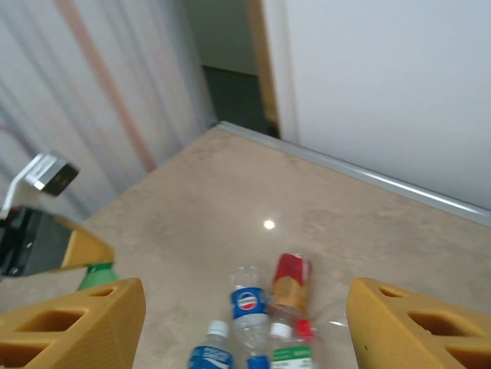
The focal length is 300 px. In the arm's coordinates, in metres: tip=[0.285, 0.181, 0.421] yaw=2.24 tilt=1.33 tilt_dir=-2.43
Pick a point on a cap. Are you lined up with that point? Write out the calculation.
Cap: at (280, 330)
Where the gripper would land if lowered straight down: below the picture
Gap right in the picture ≈ -0.016 m
Gap up in the picture ≈ 0.143 m
Picture right, in the arm's axes = (cos(yaw), sin(yaw)) = (cos(2.24), sin(2.24)) = (-0.620, 0.784)
Picture up, in the arm's axes = (-sin(yaw), cos(yaw)) = (-0.784, -0.620)
Move = gap right · picture right + gap up · picture up = -0.016 · (-0.620, 0.784) + 0.143 · (-0.784, -0.620) = (-0.102, -0.101) m
Target = tip + move = (0.285, 0.181) + (-0.102, -0.101) = (0.183, 0.080) m
Distance to move = √((-0.102)² + (-0.101)²) = 0.144 m
Lined up (within 0.02 m)? 0.144 ≥ 0.02, so no
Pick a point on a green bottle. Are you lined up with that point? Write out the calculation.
Green bottle: at (100, 274)
Where the gripper would land if lowered straight down: below the picture
Gap right in the picture ≈ -0.191 m
Gap up in the picture ≈ 0.132 m
Picture right, in the arm's axes = (cos(yaw), sin(yaw)) = (cos(2.24), sin(2.24)) = (-0.620, 0.784)
Picture up, in the arm's axes = (-sin(yaw), cos(yaw)) = (-0.784, -0.620)
Move = gap right · picture right + gap up · picture up = -0.191 · (-0.620, 0.784) + 0.132 · (-0.784, -0.620) = (0.015, -0.232) m
Target = tip + move = (0.285, 0.181) + (0.015, -0.232) = (0.300, -0.051) m
Distance to move = √(0.015² + (-0.232)²) = 0.232 m
Lined up (within 0.02 m)? 0.232 ≥ 0.02, so no
